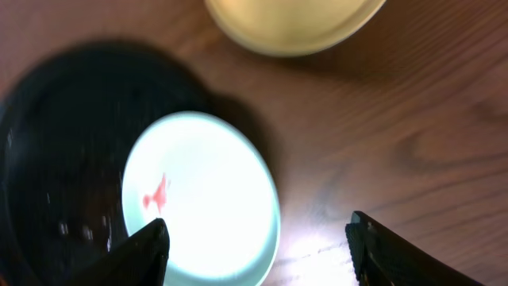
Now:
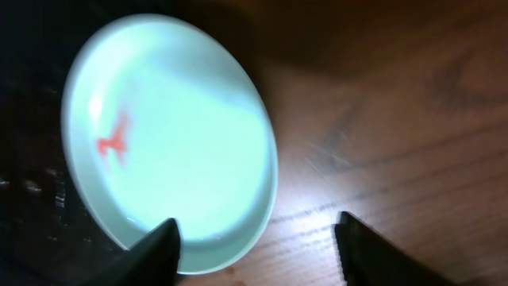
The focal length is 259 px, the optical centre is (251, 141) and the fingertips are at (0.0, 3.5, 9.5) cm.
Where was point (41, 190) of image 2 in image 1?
[95, 235]
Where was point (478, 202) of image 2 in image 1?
[444, 246]
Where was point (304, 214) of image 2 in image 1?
[305, 257]
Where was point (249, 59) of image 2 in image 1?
[259, 139]
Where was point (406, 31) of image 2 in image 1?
[373, 116]
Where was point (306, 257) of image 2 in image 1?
out of view
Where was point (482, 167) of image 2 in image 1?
[442, 217]
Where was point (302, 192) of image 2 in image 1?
[302, 238]
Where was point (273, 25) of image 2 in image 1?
[276, 115]
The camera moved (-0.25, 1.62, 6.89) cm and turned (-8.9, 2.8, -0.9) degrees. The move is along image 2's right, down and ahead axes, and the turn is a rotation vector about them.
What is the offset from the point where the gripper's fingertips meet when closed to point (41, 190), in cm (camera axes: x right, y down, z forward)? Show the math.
Same point in image 1: (95, 235)
Lens distortion: small
With the camera's turn undone = (95, 235) rotated by (8.9, -2.8, 0.9) degrees = (83, 191)
Disparity in x = 83 - 41 = 42 px
Pixels from centre = 83 - 251 = -168 px
Depth = (focal length * move right - pixels from centre * move ahead) / disparity = (259 * (-0.25) - (-168) * 6.89) / 42 = (-64.75 - (-1157.52)) / 42 = 1092.77 / 42 = 26.0 cm
Right of the camera ≈ -21.4 cm
Down from the camera ≈ 5.0 cm
From the fingertips = (right, down, depth) - fingertips = (-21.4, 5.0, 26.0) - (0.0, 3.5, 9.5) = (-21.4, 1.5, 16.5) cm
Between the fingers? no
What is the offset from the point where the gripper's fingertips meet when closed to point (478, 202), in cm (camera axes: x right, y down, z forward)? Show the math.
Same point in image 1: (444, 246)
Lens distortion: small
With the camera's turn undone = (444, 246) rotated by (8.9, -2.8, 0.9) degrees = (415, 202)
Disparity in x = 415 - 478 = -63 px
Pixels from centre = 415 - 251 = 164 px
Depth = (focal length * move right - pixels from centre * move ahead) / disparity = (259 * (-0.25) - 164 * 6.89) / (-63) = (-64.75 - 1129.96) / (-63) = -1194.71 / (-63) = 19.0 cm
Right of the camera ≈ 16.9 cm
Down from the camera ≈ 4.5 cm
From the fingertips = (right, down, depth) - fingertips = (16.9, 4.5, 19.0) - (0.0, 3.5, 9.5) = (16.9, 1.0, 9.5) cm
Between the fingers? no
